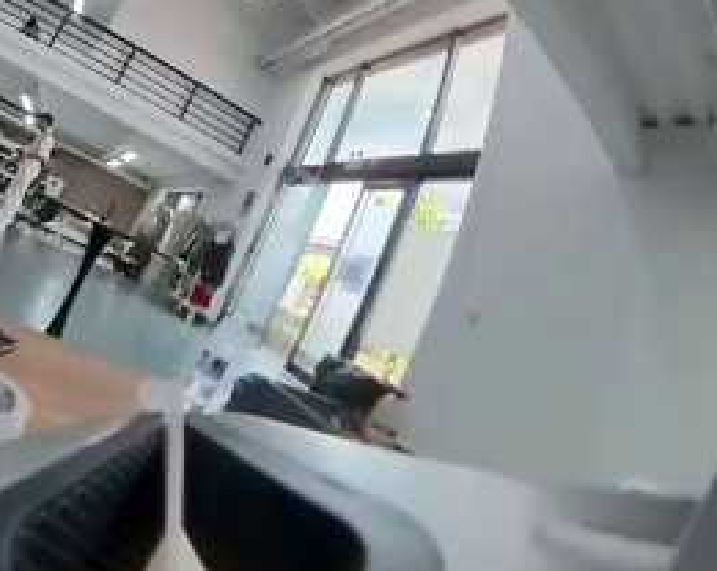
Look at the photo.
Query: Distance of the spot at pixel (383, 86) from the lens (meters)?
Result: roughly 5.218 m
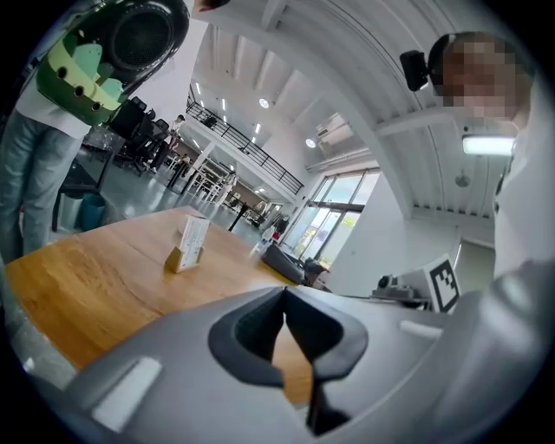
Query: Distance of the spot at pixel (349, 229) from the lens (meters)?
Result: roughly 3.648 m
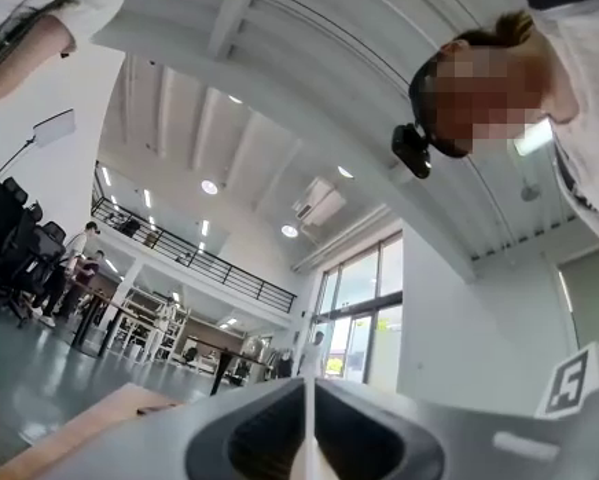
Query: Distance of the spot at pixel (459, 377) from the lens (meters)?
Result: roughly 1.786 m
